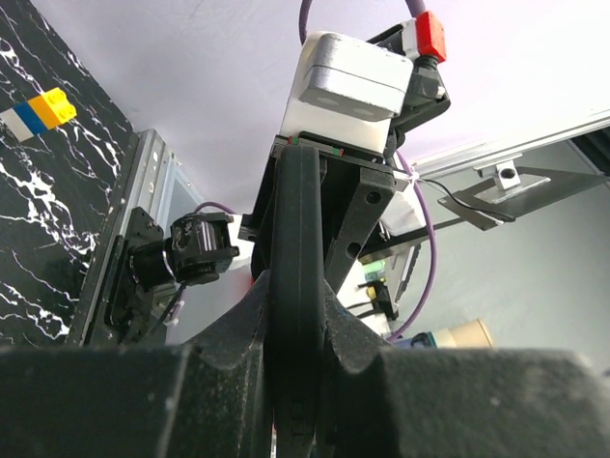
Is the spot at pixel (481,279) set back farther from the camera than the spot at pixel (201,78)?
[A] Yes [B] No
A
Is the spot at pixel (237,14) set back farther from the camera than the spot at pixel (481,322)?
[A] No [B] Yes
A
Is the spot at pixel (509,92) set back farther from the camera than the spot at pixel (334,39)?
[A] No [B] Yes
B
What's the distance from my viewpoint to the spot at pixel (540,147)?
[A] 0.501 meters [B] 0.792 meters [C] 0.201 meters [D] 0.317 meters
B
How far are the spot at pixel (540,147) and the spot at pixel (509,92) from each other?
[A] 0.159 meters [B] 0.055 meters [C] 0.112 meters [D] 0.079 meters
A
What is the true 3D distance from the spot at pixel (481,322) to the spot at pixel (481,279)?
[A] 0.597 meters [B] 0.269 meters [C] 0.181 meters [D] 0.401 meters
D
